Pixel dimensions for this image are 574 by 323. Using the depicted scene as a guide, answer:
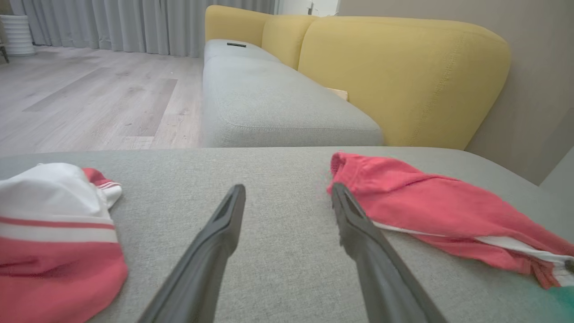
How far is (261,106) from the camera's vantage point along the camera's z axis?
63.6 centimetres

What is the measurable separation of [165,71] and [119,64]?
47.4 cm

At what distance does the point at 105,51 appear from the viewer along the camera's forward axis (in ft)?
8.530

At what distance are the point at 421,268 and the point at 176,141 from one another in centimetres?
113.2

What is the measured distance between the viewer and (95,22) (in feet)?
8.454

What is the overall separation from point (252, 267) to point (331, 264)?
0.073m

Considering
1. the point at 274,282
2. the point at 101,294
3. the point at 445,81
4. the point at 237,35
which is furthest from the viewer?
the point at 237,35

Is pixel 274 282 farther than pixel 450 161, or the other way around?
pixel 450 161

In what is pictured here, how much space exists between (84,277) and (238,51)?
166.0 centimetres

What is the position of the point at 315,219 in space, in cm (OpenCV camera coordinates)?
(3.3, 5.5, 24.8)

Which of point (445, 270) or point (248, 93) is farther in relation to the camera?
point (248, 93)

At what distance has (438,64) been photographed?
2.008 feet

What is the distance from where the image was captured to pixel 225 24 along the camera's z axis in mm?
2314

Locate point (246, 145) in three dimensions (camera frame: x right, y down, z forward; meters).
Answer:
(-0.106, -0.067, 0.574)

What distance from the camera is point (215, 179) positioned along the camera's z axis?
0.287 m

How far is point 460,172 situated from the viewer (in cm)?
43.8

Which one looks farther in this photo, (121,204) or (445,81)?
(445,81)

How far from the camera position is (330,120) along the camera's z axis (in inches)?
26.25

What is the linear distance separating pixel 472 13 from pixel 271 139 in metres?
0.911

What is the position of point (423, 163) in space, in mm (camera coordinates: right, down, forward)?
(272, -15, 434)

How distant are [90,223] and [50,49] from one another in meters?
3.745

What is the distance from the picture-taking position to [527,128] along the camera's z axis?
2.126 feet

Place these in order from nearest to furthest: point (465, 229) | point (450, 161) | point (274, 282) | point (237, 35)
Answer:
point (274, 282) → point (465, 229) → point (450, 161) → point (237, 35)
